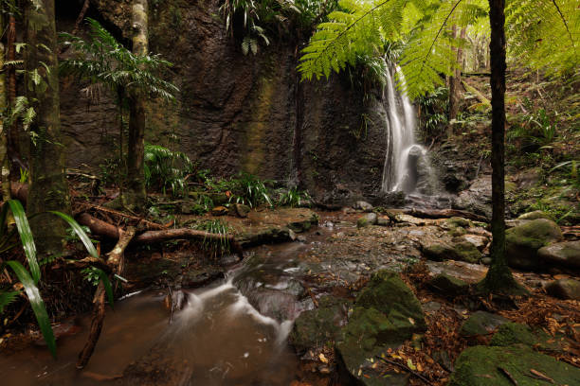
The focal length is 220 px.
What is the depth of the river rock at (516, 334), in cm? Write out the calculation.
Edges: (490, 338), (537, 339)
Actual size ≈ 25.5 cm
Size in pixels = √((537 - 490)² + (339 - 338)²) = 47 px
Depth = focal length × actual size / size in pixels = 220 × 25.5 / 47 = 119.4 cm
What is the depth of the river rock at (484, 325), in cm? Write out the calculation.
Edges: (460, 327), (508, 320)
Actual size ≈ 30.9 cm
Size in pixels = √((508 - 460)² + (327 - 320)²) = 49 px
Depth = focal length × actual size / size in pixels = 220 × 30.9 / 49 = 138.7 cm
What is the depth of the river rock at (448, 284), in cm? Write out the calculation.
Edges: (429, 280), (468, 292)
Actual size ≈ 36.0 cm
Size in pixels = √((468 - 429)² + (292 - 280)²) = 41 px
Depth = focal length × actual size / size in pixels = 220 × 36.0 / 41 = 193.2 cm
